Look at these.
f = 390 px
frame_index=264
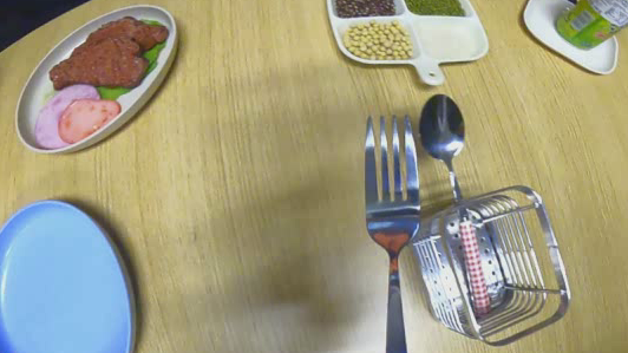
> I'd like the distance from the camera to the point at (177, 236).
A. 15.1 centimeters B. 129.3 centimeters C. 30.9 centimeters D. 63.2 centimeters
C
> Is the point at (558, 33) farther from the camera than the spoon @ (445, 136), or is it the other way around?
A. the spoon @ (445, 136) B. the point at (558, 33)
B
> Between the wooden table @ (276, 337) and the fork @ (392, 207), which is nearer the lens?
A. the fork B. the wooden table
A
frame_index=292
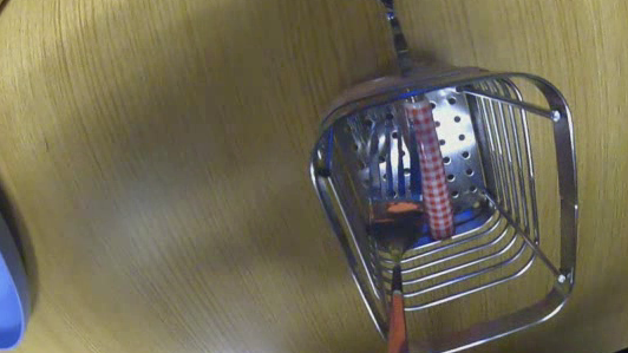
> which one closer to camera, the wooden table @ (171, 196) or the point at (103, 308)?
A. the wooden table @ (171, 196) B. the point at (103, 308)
A
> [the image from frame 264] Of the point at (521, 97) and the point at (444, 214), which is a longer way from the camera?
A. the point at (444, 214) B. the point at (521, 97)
B
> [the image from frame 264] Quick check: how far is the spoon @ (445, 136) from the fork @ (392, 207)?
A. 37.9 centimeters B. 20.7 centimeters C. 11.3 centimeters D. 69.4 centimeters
C
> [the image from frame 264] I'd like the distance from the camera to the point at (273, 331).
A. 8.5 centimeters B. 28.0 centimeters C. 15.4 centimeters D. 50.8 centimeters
B
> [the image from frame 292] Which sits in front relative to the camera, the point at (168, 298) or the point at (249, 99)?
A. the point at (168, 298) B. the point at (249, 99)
B
